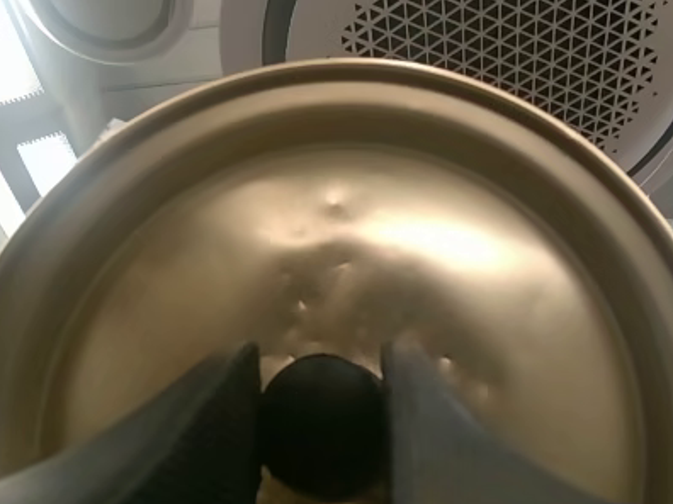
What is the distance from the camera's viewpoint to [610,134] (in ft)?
3.91

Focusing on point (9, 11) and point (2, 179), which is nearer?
point (9, 11)

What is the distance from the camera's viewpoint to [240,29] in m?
1.07

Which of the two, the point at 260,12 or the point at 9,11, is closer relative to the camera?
the point at 260,12

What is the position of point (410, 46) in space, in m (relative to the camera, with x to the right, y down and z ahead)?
(0.123, -0.342, 1.072)

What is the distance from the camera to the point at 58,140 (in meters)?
1.34

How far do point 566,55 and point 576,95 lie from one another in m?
0.09

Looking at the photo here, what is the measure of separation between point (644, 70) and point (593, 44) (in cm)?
11.3

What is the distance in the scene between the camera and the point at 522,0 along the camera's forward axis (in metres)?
1.02

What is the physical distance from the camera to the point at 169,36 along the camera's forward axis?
46.84 inches

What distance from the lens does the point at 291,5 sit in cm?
104.4

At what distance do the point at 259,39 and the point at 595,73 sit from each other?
0.58 meters

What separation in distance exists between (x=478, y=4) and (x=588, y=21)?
193 millimetres

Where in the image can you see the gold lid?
(347, 223)

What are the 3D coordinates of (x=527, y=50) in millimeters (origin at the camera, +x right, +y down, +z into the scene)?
(324, -343, 1077)

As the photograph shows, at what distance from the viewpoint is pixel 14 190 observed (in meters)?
1.38

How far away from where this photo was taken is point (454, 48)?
3.520 ft
